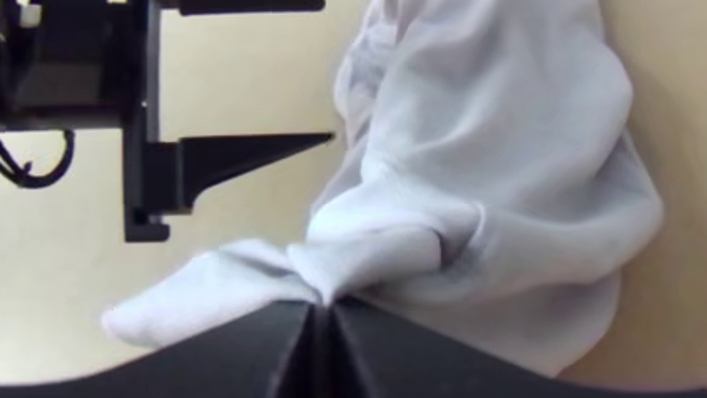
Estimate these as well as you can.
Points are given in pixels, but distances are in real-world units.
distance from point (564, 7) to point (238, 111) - 10 in
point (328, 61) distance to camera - 17 in
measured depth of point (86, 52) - 8 in
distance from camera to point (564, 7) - 15 in
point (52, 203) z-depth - 17 in
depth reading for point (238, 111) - 17 in
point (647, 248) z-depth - 13 in
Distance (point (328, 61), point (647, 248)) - 11 in
